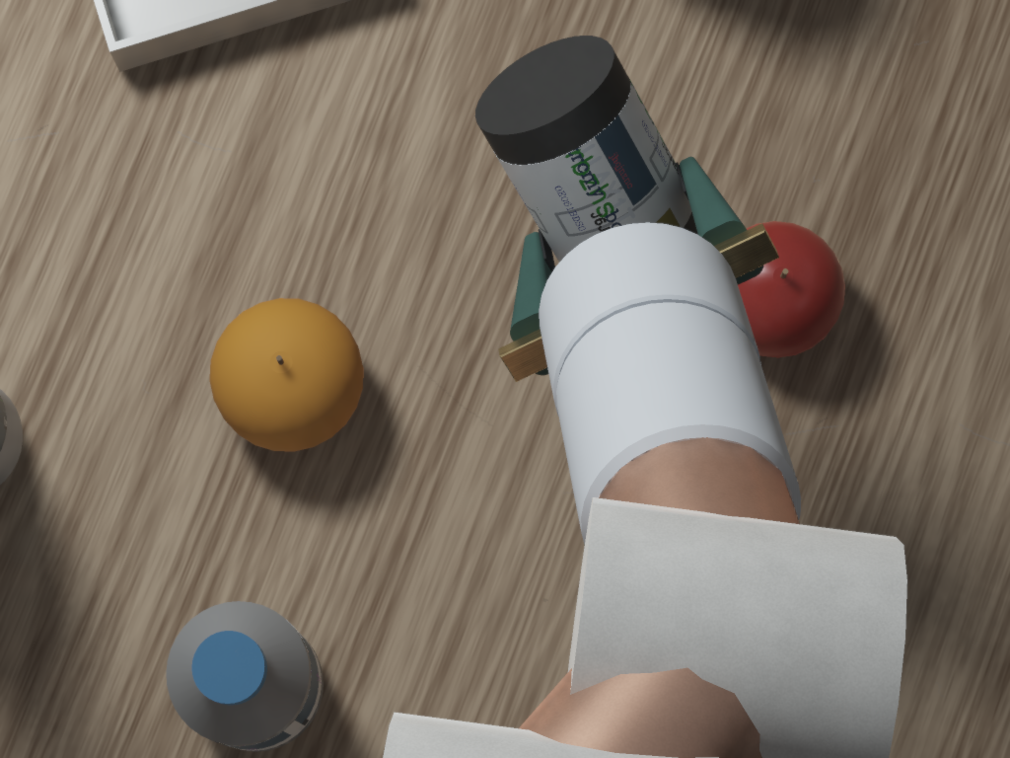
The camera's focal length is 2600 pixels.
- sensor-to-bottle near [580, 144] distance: 980 millimetres
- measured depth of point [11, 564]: 1209 millimetres
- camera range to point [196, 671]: 1071 millimetres
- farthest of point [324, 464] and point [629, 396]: point [324, 464]
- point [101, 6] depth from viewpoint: 1221 millimetres
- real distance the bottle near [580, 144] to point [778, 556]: 253 millimetres
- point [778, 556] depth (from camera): 776 millimetres
